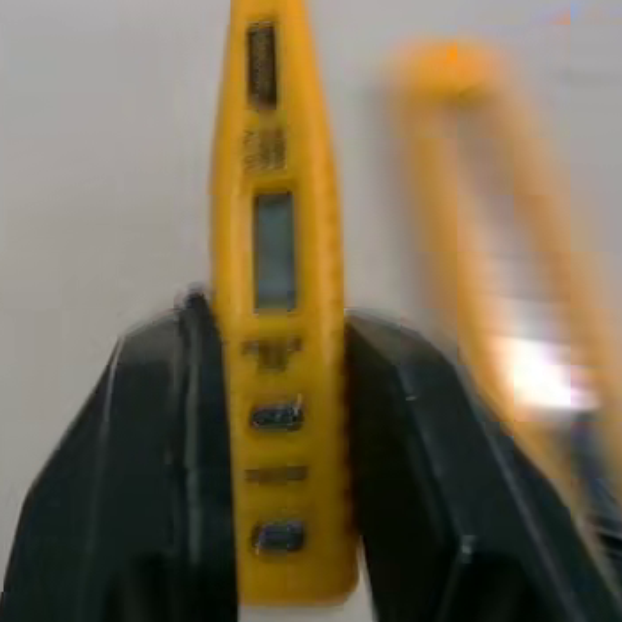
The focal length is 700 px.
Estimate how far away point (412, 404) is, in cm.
6.6
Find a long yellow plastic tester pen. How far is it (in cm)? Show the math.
Location: (275, 229)
Edge pixels: (215, 261), (341, 255)
Apparent size = √((341 − 215)² + (261 − 255)²) = 126 px
Actual size ≈ 1.6 cm
Distance from the camera = focal length × actual size / apparent size = 700 × 1.6 / 126 = 8.9 cm
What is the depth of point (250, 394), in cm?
8.4
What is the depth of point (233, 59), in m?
0.10
